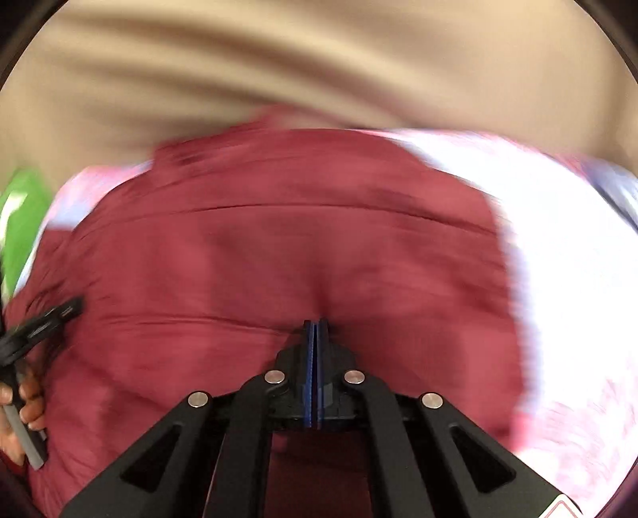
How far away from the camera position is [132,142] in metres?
0.325

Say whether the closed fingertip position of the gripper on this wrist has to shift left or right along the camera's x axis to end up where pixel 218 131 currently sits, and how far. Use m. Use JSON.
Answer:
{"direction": "left", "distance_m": 0.163}

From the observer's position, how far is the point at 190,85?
0.785 ft

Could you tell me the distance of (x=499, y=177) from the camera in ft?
0.722

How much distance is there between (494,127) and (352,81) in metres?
0.225

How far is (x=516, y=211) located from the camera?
0.193 metres

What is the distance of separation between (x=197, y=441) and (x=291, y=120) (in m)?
0.365

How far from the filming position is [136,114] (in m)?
0.271

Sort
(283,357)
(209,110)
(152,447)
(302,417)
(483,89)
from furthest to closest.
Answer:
(209,110) > (483,89) > (283,357) > (302,417) > (152,447)

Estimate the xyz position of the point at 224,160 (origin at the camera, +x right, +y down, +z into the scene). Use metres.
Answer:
(-0.090, -0.102, 0.204)

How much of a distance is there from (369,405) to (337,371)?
0.074ft

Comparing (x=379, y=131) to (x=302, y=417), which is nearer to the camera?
(x=302, y=417)

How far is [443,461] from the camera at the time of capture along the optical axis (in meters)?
0.041

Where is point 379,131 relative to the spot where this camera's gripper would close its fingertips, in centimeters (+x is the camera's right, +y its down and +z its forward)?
(8.0, -22.4, 16.3)

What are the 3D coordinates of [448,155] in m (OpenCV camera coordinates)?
(0.159, -0.141, 0.252)

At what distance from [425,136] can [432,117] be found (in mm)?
38

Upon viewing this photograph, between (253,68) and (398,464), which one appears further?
(253,68)

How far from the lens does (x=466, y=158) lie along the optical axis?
0.803ft

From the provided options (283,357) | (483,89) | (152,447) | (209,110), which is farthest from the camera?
(209,110)

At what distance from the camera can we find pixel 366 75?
23.1 cm

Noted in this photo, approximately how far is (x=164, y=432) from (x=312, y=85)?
34.9cm

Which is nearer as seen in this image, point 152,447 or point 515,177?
point 152,447

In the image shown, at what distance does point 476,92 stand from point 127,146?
0.606 meters

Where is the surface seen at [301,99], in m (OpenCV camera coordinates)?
(-0.025, -0.227, 0.272)

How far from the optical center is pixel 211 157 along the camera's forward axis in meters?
0.215

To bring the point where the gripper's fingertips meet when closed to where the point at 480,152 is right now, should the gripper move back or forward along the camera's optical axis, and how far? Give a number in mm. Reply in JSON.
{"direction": "forward", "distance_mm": 119}

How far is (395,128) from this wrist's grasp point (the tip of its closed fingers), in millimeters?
307
